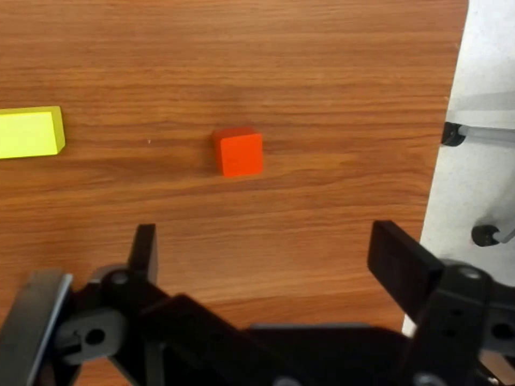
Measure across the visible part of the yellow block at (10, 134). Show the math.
Real span ≈ 3.1 cm
Edges: (8, 108), (12, 157)
Span in pixels = √((12 − 8)² + (157 − 108)²) = 49 px
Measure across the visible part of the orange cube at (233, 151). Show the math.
Real span ≈ 3.2 cm
Edges: (216, 153), (261, 149)
Span in pixels = √((261 − 216)² + (153 − 149)²) = 45 px
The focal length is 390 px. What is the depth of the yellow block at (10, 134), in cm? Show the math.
Depth = focal length × real span / span in pixels = 390 × 3.1 / 49 = 24.7 cm
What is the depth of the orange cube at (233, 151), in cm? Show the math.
Depth = focal length × real span / span in pixels = 390 × 3.2 / 45 = 27.7 cm
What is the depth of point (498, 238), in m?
1.25
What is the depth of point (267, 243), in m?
0.34
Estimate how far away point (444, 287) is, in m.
0.10
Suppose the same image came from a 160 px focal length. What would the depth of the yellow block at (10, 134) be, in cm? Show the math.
Depth = focal length × real span / span in pixels = 160 × 3.1 / 49 = 10.1 cm
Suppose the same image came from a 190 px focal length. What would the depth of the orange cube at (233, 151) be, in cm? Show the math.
Depth = focal length × real span / span in pixels = 190 × 3.2 / 45 = 13.5 cm
